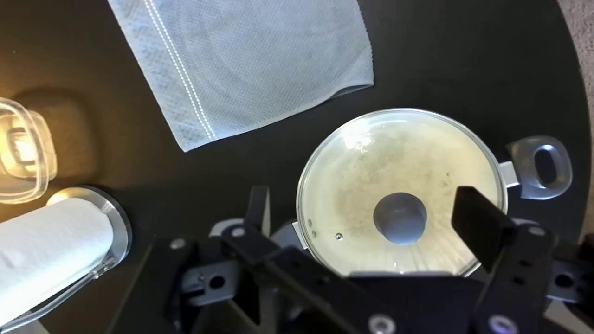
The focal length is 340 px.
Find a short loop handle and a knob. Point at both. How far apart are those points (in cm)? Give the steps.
Short loop handle: pixel (540, 167), depth ≈ 42.6 cm
Knob: pixel (400, 218), depth ≈ 41.7 cm
Offset across the image ≈ 18.9 cm
Depth offset = 42.6 - 41.7 = 0.9 cm
Straight-line distance = √(offset across the image² + depth offset²) = √(18.9² + 0.9²) = 18.9 cm
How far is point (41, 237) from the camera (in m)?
0.489
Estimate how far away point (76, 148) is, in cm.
60.6
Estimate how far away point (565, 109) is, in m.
0.466
